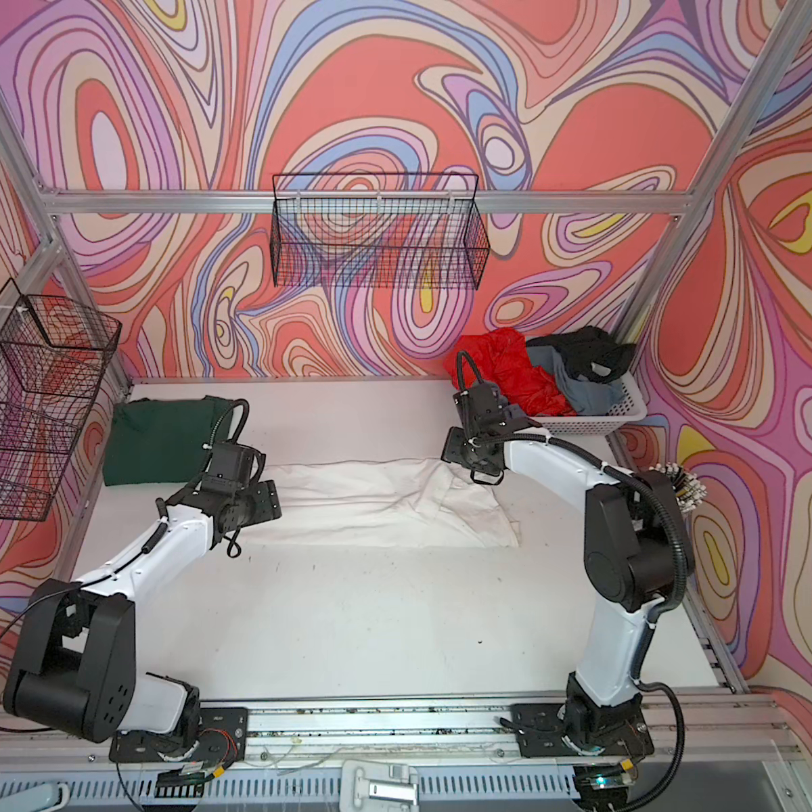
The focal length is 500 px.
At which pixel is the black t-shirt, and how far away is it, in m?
(592, 355), 1.135 m
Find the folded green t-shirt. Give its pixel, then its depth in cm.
(141, 446), 108.7 cm
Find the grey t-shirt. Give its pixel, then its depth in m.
(584, 396), 1.076 m
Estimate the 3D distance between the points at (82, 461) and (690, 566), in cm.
109.8
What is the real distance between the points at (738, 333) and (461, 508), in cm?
55.8
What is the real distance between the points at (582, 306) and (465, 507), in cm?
55.7
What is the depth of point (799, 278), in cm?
72.9
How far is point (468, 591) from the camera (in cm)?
91.2
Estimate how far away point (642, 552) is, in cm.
52.2
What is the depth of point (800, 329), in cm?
72.5
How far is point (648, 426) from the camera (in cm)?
108.9
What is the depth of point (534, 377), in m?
1.168
